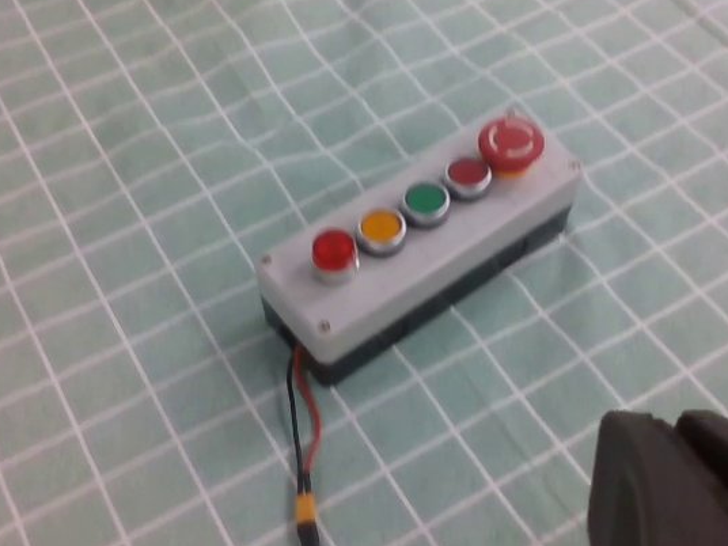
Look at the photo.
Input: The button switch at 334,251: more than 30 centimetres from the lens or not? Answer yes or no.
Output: yes
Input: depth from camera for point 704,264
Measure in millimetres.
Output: Looks like 539 millimetres.
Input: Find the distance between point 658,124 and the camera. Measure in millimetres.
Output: Estimated at 609 millimetres.
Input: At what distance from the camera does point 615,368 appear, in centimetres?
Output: About 49.8 centimetres from the camera.
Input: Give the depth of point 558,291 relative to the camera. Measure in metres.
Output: It's 0.531 metres away.
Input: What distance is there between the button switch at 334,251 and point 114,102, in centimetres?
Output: About 27.9 centimetres.
